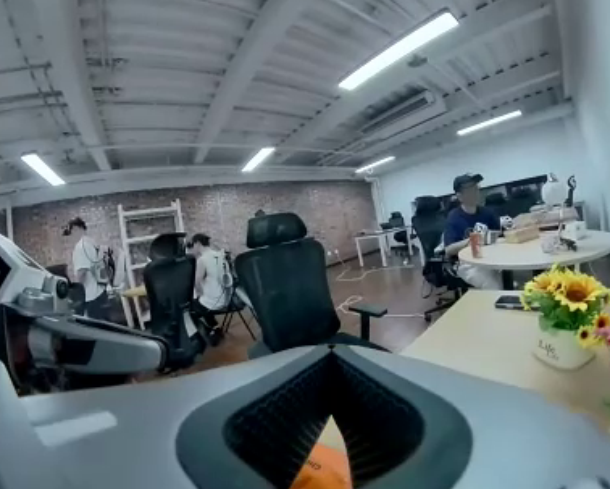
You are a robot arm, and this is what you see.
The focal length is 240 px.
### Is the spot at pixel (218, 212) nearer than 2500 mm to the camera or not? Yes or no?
No

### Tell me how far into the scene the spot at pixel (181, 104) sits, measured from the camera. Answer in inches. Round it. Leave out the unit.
105

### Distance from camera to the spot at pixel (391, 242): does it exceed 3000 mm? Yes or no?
Yes

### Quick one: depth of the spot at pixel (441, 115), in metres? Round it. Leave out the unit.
3.63

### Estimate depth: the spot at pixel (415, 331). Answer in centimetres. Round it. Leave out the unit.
205

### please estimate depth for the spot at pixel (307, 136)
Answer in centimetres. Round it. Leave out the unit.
385

